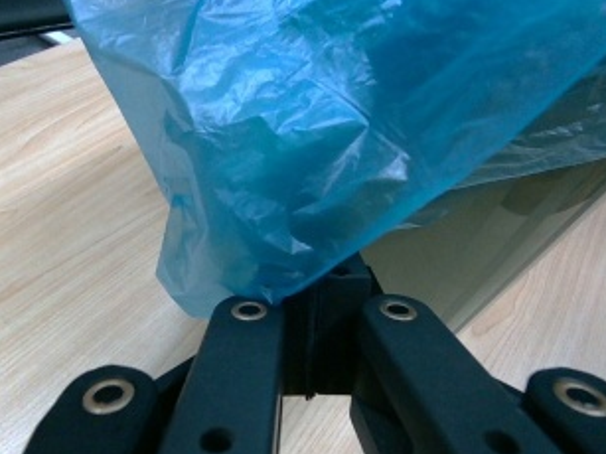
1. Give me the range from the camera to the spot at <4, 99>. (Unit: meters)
Looks like 0.355 m.
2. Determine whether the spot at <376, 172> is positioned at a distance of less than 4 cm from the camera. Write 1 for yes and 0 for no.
0
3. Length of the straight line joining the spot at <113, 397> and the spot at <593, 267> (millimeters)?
It's about 322 mm.
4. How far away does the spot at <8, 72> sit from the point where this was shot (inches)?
It's roughly 15.2 in from the lens.
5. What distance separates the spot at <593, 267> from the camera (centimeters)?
Approximately 29.8 cm.
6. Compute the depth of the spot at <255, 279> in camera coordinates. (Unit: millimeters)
80 mm from the camera.
